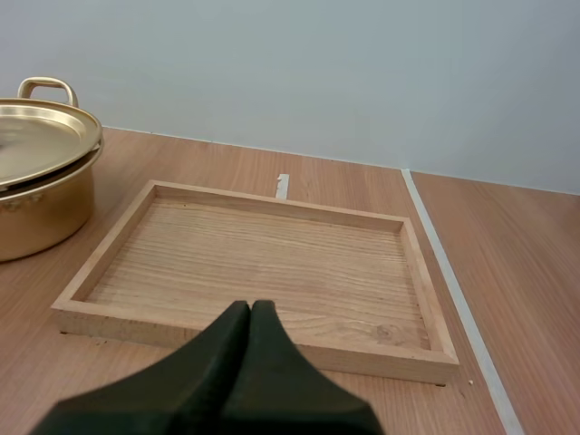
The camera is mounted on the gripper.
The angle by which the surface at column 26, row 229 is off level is 78 degrees.
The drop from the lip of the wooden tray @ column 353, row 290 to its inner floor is 17 mm.
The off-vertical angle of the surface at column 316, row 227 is 86 degrees.
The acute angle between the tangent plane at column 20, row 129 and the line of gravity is 79 degrees.
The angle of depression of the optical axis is 36 degrees.
